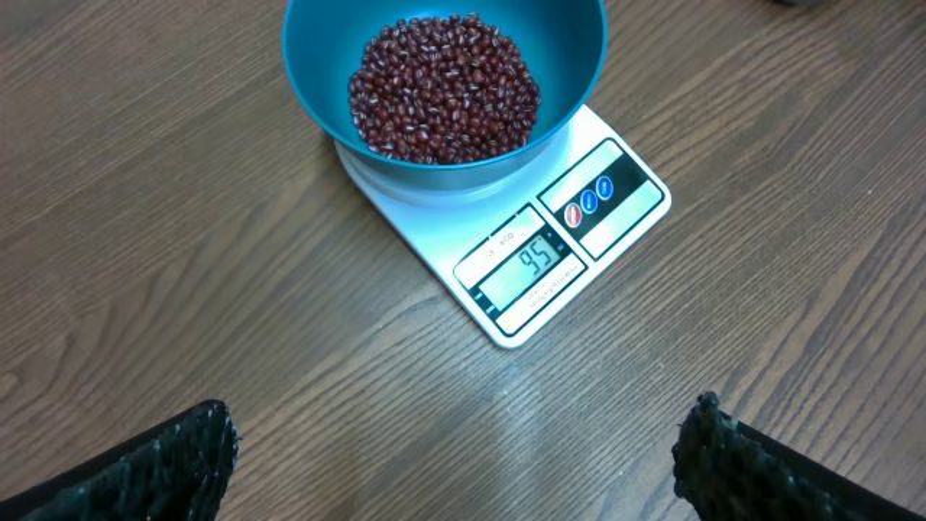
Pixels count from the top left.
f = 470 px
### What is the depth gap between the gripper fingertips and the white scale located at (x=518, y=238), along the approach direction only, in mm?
I'd say 197 mm.

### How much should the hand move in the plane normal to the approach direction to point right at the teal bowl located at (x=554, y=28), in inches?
It's 2.1 in to the right and 2.9 in up.

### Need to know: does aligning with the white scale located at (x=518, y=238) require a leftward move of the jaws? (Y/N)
N

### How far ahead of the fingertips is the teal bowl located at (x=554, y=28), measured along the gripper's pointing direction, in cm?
Around 24.6 cm forward.

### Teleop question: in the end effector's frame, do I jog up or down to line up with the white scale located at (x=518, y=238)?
It's down.

